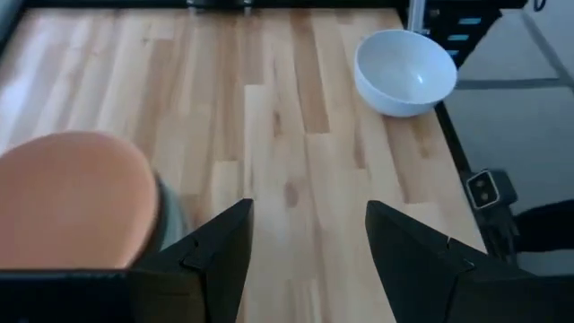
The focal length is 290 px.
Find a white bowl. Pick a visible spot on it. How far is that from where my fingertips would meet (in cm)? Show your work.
Where the fingertips would meet: pixel (315, 214), depth ≈ 11.0 cm
White bowl: pixel (405, 67), depth ≈ 47.3 cm
Ahead = object depth − fingertip depth = 47.3 − 11.0 = 36.3 cm
Right of the fingertips ≈ 18.1 cm
Down from the fingertips ≈ -17.6 cm
Distance = √(ahead² + right² + down²) = √(36.3² + 18.1² + (-17.6)²) = 44.2 cm
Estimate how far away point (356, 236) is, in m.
0.374
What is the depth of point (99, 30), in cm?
52.7
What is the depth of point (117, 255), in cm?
21.2
